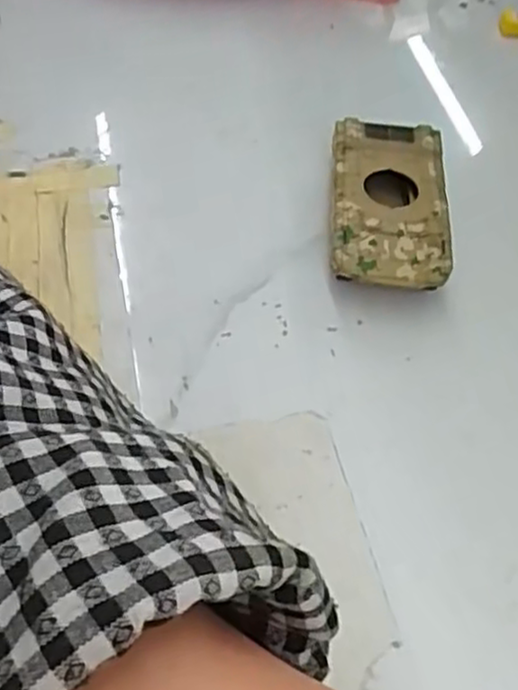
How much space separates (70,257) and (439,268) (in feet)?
0.527

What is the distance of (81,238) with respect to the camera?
12.96 inches

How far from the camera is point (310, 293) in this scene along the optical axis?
0.323m

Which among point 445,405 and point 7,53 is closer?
point 445,405

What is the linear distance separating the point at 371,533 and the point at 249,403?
0.068m

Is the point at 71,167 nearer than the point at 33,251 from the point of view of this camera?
No

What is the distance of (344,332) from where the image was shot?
31.4 centimetres

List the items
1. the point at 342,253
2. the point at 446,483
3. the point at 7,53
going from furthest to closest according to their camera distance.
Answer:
the point at 7,53 > the point at 342,253 > the point at 446,483

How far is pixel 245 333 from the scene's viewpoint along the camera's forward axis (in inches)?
12.21

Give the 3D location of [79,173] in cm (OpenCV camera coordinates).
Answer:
(-9.1, -8.7, 35.7)

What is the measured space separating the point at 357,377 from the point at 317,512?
0.064 meters

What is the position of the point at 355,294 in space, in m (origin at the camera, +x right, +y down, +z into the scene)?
(0.041, -0.022, 0.322)

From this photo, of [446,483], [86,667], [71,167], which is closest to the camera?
[86,667]

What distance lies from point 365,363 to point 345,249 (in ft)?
0.160

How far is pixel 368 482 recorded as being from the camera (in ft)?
0.906

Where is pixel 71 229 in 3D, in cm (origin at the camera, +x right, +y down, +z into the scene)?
(-8.8, -5.4, 33.1)

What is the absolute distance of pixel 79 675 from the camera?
11.5 cm

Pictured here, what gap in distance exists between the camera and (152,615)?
4.77 inches

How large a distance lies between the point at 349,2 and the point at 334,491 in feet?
1.070

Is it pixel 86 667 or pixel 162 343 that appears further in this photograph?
pixel 162 343

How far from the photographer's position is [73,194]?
34.8 centimetres

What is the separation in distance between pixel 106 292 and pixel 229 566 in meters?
0.197

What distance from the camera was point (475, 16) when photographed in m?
0.472
